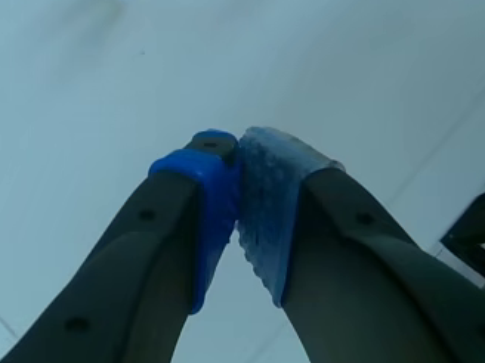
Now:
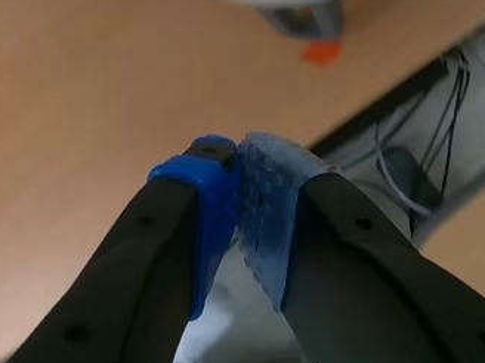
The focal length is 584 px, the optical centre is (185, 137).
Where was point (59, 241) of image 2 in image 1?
out of view
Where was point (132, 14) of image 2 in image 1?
hidden
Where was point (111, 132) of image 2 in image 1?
out of view
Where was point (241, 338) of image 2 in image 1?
out of view
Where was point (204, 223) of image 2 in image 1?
on the gripper
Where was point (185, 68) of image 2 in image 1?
out of view
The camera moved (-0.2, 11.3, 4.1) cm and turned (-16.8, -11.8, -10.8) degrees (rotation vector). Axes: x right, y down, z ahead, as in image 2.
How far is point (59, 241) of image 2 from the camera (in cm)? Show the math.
Same point in image 1: out of view, so can't triangulate
Estimated depth ≈ 46.7 cm
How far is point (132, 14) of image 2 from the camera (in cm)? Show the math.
Same point in image 1: hidden, so can't triangulate
Estimated depth ≈ 44.5 cm
